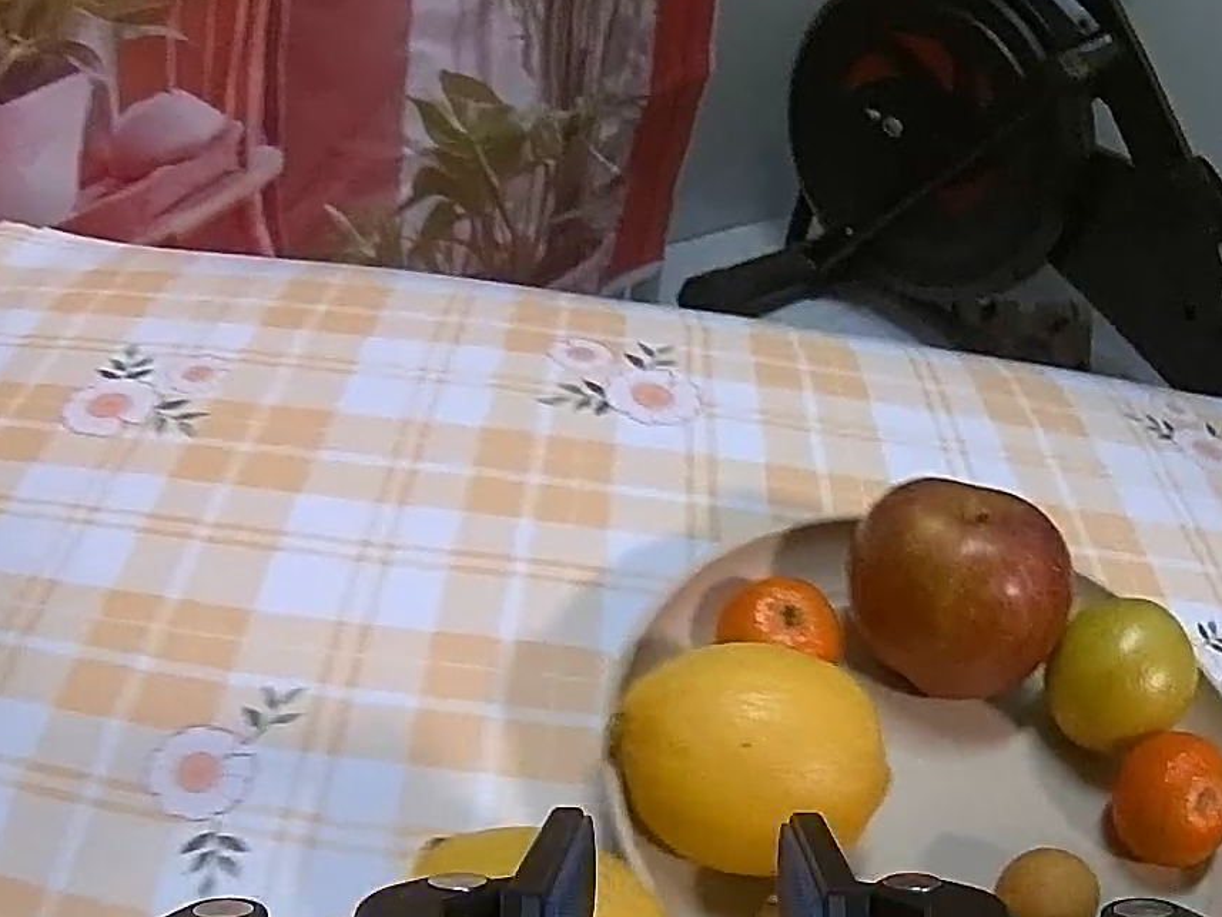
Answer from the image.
the dark red apple grasp width = 2.6 in.
